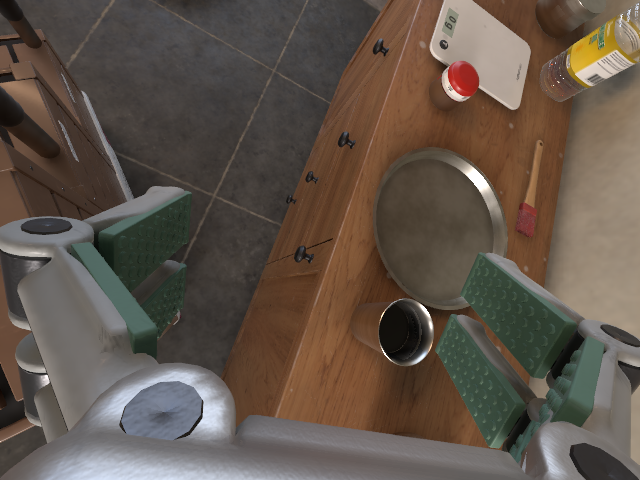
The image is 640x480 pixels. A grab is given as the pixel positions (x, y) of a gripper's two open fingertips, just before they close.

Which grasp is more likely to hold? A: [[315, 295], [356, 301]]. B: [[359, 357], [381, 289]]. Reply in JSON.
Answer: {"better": "B", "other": "misses"}

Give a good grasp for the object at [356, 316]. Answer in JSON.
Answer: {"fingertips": [[364, 355], [379, 294]]}

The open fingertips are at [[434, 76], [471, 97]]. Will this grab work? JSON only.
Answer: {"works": true}

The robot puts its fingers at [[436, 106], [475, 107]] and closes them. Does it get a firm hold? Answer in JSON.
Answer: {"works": false, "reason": "slips"}

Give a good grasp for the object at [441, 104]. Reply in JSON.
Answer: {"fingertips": [[438, 67], [467, 107]]}

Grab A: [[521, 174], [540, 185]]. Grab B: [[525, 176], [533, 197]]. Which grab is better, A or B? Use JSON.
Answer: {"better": "A", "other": "slips"}

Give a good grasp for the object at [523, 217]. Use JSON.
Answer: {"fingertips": [[518, 186], [538, 200]]}

